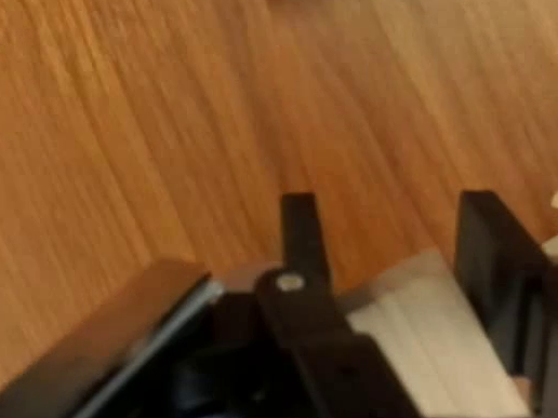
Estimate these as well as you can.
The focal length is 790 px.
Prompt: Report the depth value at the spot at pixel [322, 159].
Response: 22.9 cm

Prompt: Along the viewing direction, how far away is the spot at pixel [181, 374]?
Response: 11.0 cm

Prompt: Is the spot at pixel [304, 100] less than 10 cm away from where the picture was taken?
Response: no

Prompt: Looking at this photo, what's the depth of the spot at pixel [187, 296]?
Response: 11.9 cm

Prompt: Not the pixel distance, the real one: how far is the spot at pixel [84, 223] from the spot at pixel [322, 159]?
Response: 7.4 cm

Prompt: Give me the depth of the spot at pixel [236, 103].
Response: 22.8 cm

